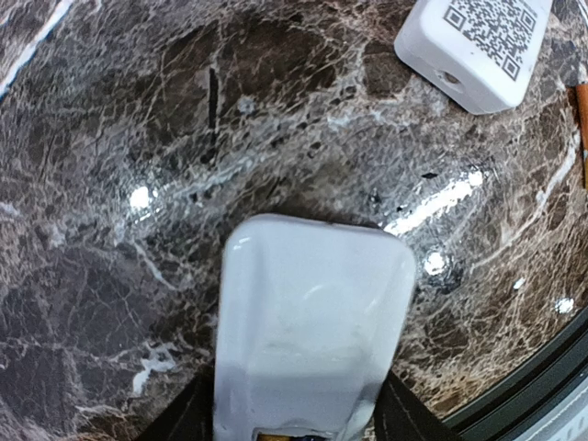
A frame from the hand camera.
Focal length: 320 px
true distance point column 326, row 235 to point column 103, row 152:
3 inches.
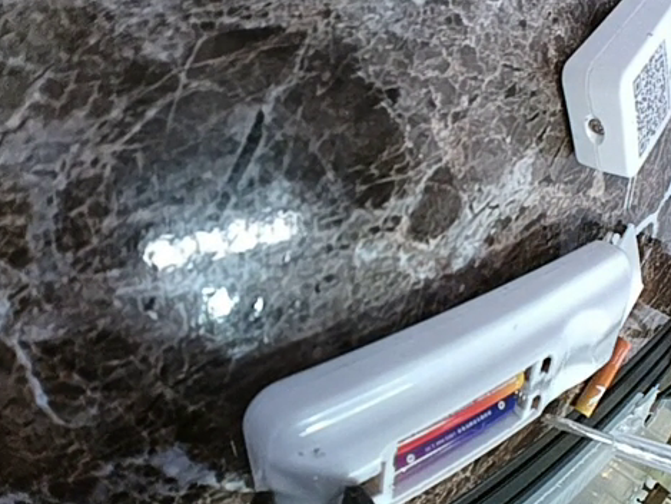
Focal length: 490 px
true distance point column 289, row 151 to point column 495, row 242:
3 inches.
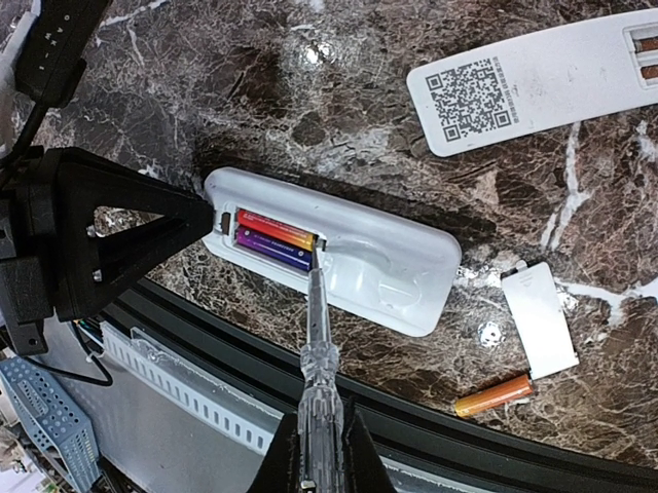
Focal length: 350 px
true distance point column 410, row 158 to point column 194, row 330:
7 inches.
